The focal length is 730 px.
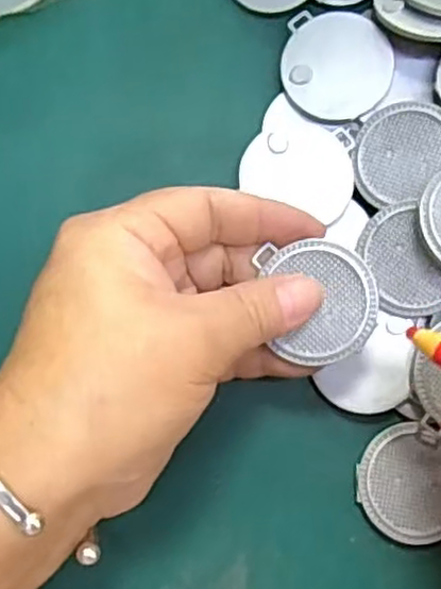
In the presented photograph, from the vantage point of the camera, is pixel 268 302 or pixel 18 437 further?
pixel 268 302

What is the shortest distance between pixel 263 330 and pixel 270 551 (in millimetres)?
86

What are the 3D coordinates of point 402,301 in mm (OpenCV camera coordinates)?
(64, 2, 257)

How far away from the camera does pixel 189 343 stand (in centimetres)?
19.8

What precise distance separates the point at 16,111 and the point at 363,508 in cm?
19.2

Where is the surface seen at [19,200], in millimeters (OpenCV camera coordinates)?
(-74, -35, 273)

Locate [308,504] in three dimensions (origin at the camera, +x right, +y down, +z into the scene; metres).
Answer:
(0.031, 0.074, 0.258)

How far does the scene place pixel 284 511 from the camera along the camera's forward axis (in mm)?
258

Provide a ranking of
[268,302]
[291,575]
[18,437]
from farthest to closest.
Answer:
[291,575]
[268,302]
[18,437]

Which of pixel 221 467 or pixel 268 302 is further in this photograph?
pixel 221 467

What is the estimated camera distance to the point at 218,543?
10.08 inches

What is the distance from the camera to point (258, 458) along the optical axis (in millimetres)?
261

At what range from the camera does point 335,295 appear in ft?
0.78

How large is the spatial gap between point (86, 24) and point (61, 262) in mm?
117

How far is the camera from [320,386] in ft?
0.86

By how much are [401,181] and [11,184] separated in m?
0.14

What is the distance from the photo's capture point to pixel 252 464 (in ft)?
0.85

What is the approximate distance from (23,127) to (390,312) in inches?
5.97

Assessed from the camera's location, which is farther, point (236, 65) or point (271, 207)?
point (236, 65)

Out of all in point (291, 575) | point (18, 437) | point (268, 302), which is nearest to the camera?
point (18, 437)

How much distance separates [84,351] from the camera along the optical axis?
19.1 centimetres

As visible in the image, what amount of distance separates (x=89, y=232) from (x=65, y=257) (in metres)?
0.01

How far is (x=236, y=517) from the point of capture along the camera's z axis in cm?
25.8
